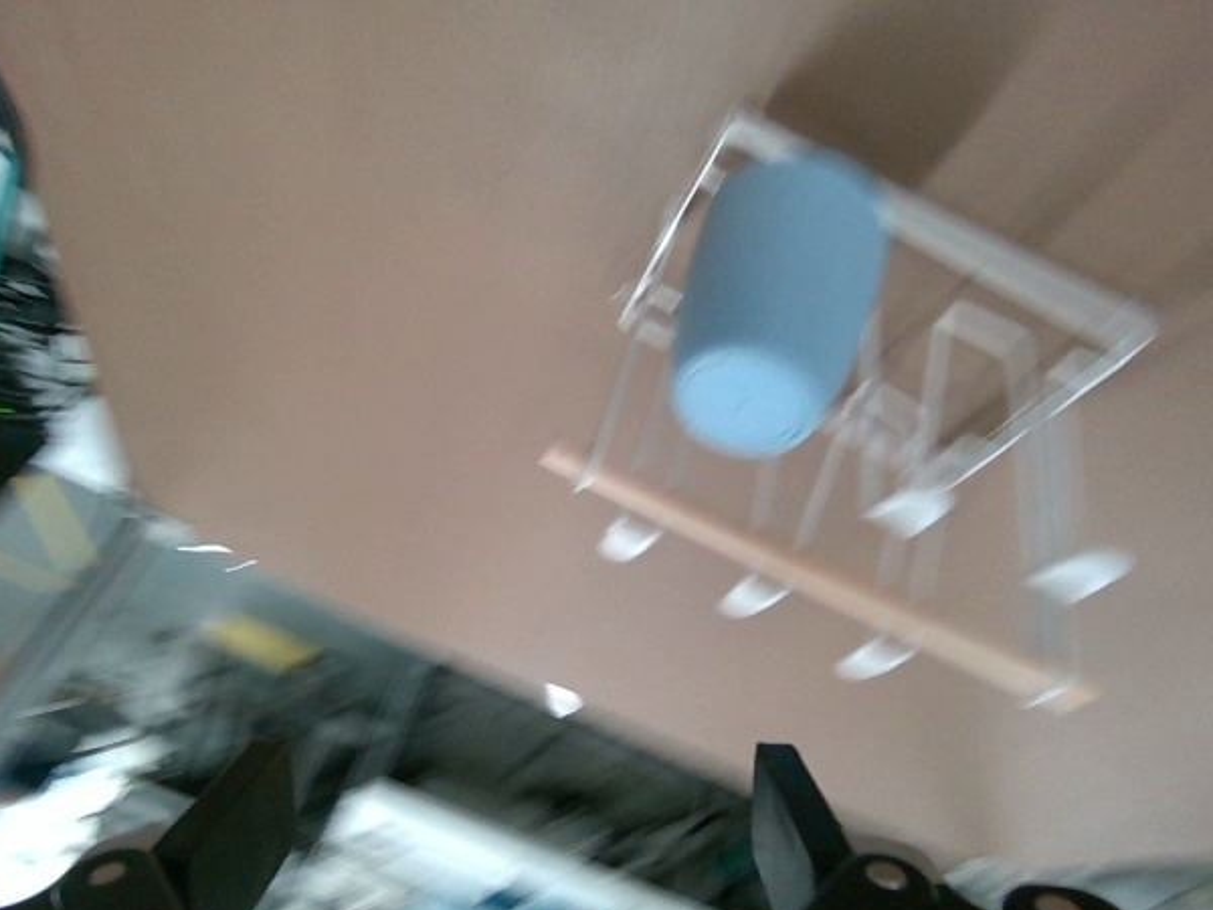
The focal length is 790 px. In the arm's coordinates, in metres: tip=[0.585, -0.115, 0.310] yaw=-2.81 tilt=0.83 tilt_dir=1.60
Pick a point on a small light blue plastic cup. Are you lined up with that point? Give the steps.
Small light blue plastic cup: at (777, 310)
Spot straight below the gripper: (709, 262)
Gap right in the image ~ 0.028 m
Gap up in the image ~ 0.003 m
Image right, in the arm's axes = (cos(yaw), sin(yaw)) = (cos(-2.81), sin(-2.81)) = (-0.946, -0.326)
Image up, in the arm's axes = (-sin(yaw), cos(yaw)) = (0.326, -0.946)
Move = gap right * image right + gap up * image up = 0.028 * (-0.946, -0.326) + 0.003 * (0.326, -0.946) = (-0.026, -0.012) m
Goal = tip + move = (0.585, -0.115) + (-0.026, -0.012) = (0.559, -0.127) m
Length of the move = sqrt((-0.026)**2 + (-0.012)**2) = 0.029 m
Lined up (within 0.02 m)? 0.029 >= 0.02, so no
